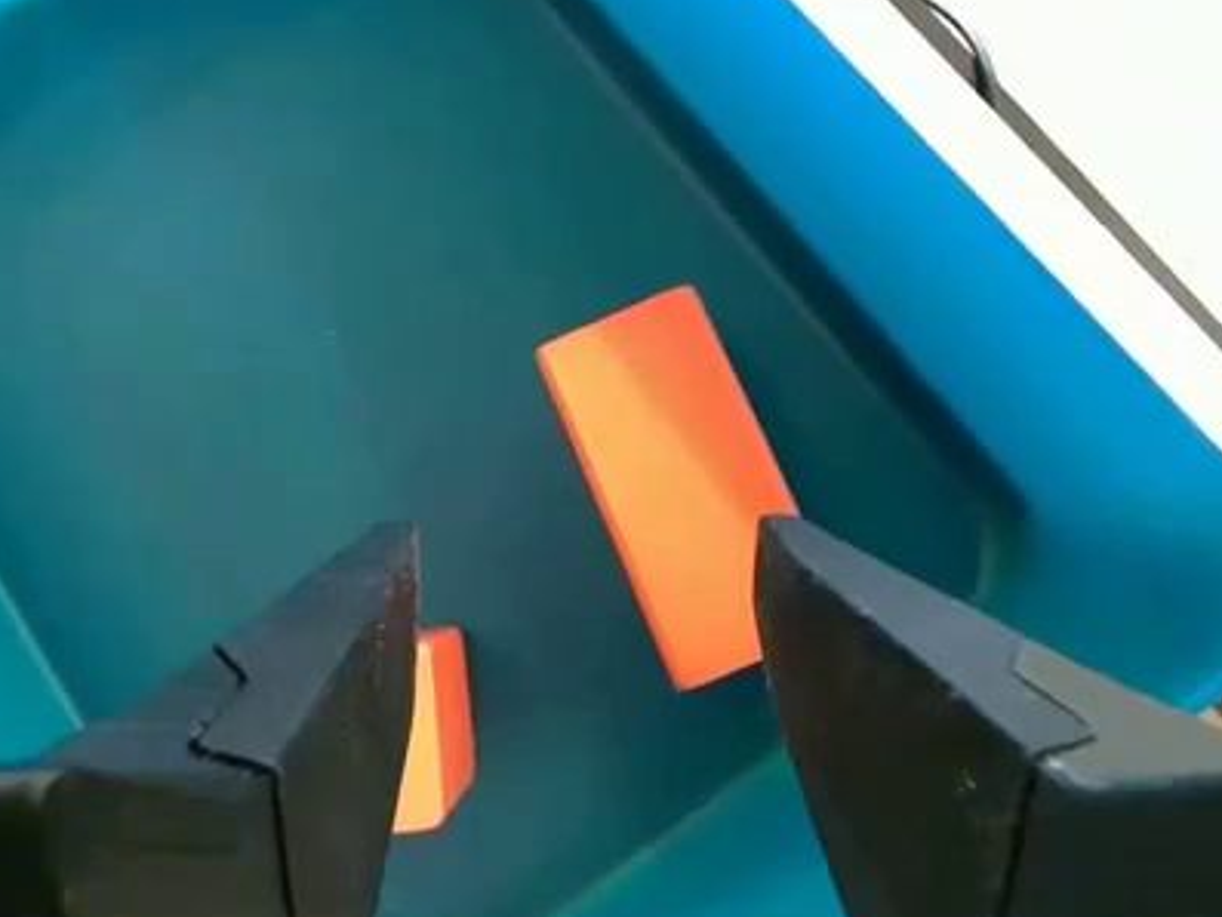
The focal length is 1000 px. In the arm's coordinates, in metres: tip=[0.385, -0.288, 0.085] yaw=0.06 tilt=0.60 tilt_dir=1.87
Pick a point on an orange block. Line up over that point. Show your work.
Orange block: pixel (672, 447)
Going straight down, the gripper lands at: (624, 583)
Error right in the image ≈ 0.009 m
Error up in the image ≈ 0.020 m
Image right, in the arm's axes = (cos(yaw), sin(yaw)) = (cos(0.06), sin(0.06)) = (0.998, 0.060)
Image up, in the arm's axes = (-sin(yaw), cos(yaw)) = (-0.060, 0.998)
Move = error right × image right + error up × image up = 0.009 × (0.998, 0.060) + 0.020 × (-0.060, 0.998) = (0.008, 0.021) m
New position = tip + move = (0.385, -0.288) + (0.008, 0.021) = (0.393, -0.267) m
Length of the move = √(0.008² + 0.021²) = 0.022 m
Lined up before moving (within 0.02 m)? 0.022 ≥ 0.02, so no
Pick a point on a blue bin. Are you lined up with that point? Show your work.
Blue bin: pixel (90, 164)
Going straight down, the gripper lands at: (624, 583)
Error right in the image ≈ -0.117 m
Error up in the image ≈ 0.091 m
Image right, in the arm's axes = (cos(yaw), sin(yaw)) = (cos(0.06), sin(0.06)) = (0.998, 0.060)
Image up, in the arm's axes = (-sin(yaw), cos(yaw)) = (-0.060, 0.998)
Move = error right × image right + error up × image up = -0.117 × (0.998, 0.060) + 0.091 × (-0.060, 0.998) = (-0.122, 0.084) m
New position = tip + move = (0.385, -0.288) + (-0.122, 0.084) = (0.263, -0.204) m
Length of the move = √((-0.122)² + 0.084²) = 0.148 m
Lined up (within 0.02 m)? 0.148 ≥ 0.02, so no
